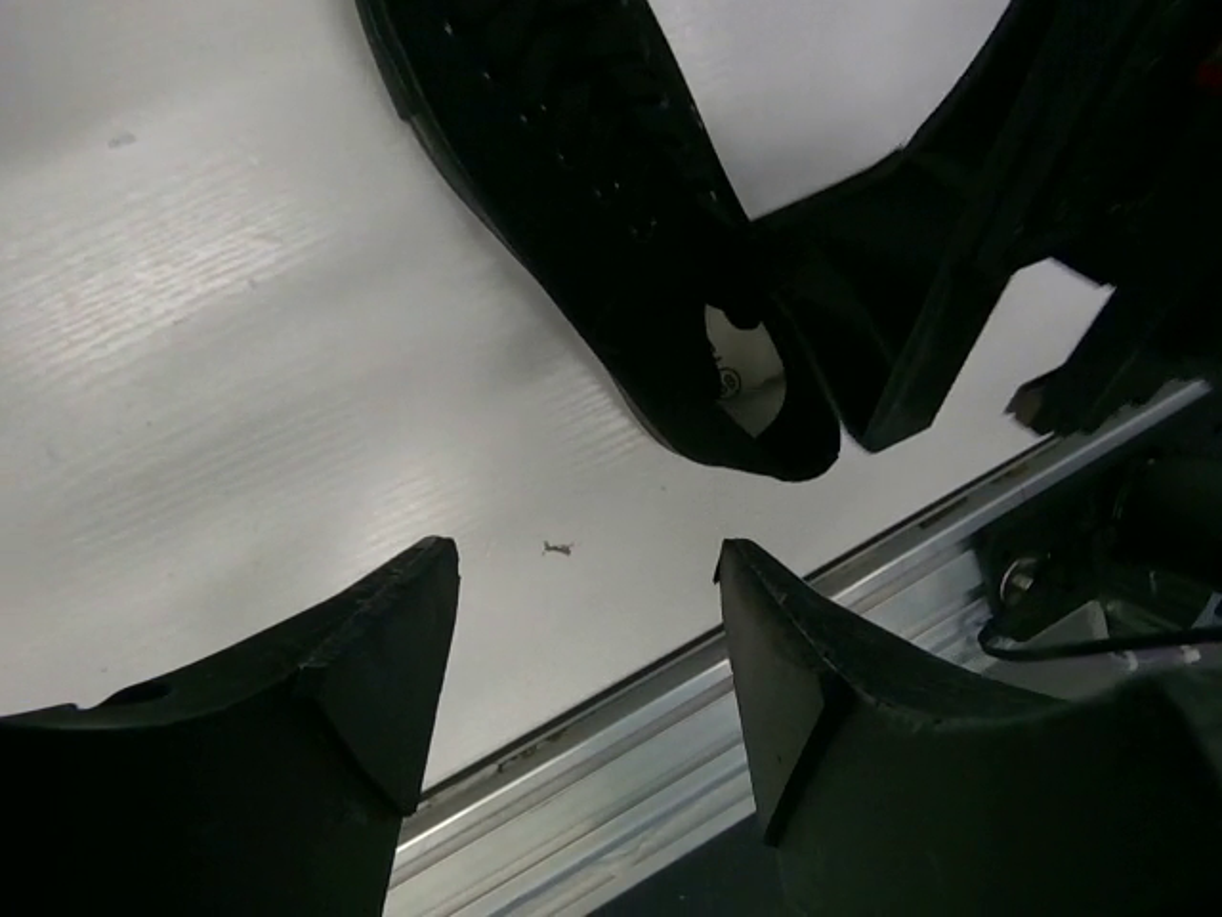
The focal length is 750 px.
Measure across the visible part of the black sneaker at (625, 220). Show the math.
Real span ≈ 8.0 cm
Edges: (525, 265), (724, 177)
Span in the image = √((724 − 525)² + (265 − 177)²) = 218 px
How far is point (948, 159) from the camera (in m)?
0.139
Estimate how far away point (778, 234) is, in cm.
20.0
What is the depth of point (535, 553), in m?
0.314
